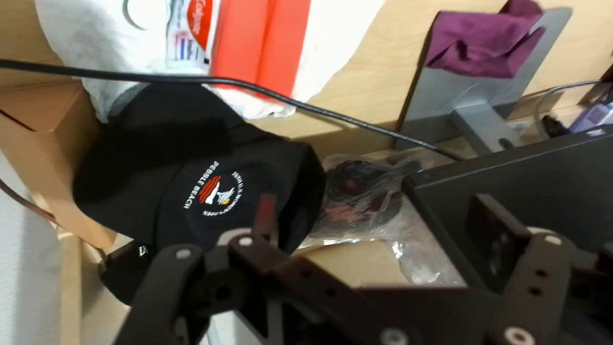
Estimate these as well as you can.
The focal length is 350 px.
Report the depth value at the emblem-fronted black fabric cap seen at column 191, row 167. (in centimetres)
Around 32.6 cm.
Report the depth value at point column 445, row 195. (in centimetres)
Around 30.0 cm.
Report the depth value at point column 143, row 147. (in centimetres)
Around 30.5 cm.
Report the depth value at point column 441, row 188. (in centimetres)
Around 30.5 cm.
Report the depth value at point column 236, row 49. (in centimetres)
Around 31.4 cm.
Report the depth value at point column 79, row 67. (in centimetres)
Around 28.5 cm.
